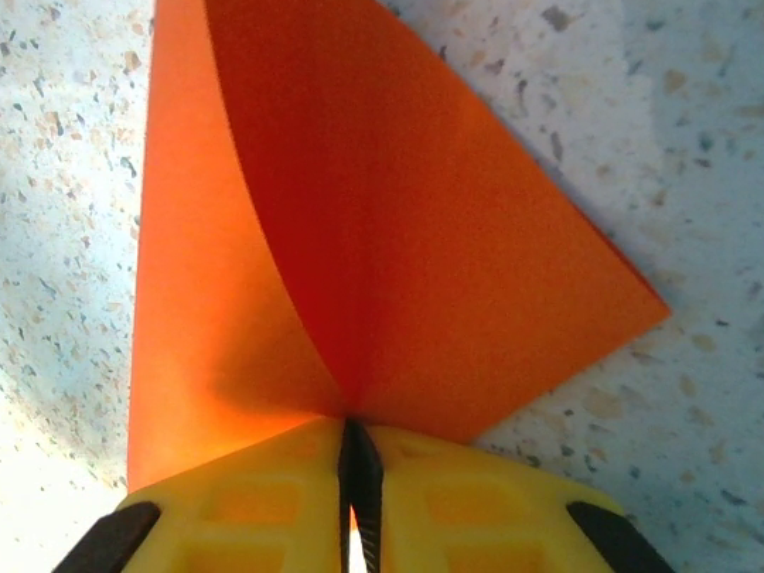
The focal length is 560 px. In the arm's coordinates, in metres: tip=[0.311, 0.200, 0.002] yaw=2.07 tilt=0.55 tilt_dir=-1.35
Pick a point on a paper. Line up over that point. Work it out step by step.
Paper: pixel (357, 248)
Going straight down, the gripper lands at: (362, 444)
Error right in the image ≈ 0.003 m
Error up in the image ≈ 0.037 m
Image right, in the arm's axes = (cos(yaw), sin(yaw)) = (cos(2.07), sin(2.07)) = (-0.479, 0.878)
Image up, in the arm's axes = (-sin(yaw), cos(yaw)) = (-0.878, -0.479)
Move = error right × image right + error up × image up = 0.003 × (-0.479, 0.878) + 0.037 × (-0.878, -0.479) = (-0.034, -0.015) m
New position = tip + move = (0.311, 0.200) + (-0.034, -0.015) = (0.277, 0.185) m
Length of the move = √((-0.034)² + (-0.015)²) = 0.037 m
Lined up already (within 0.02 m)? 0.037 ≥ 0.02, so no
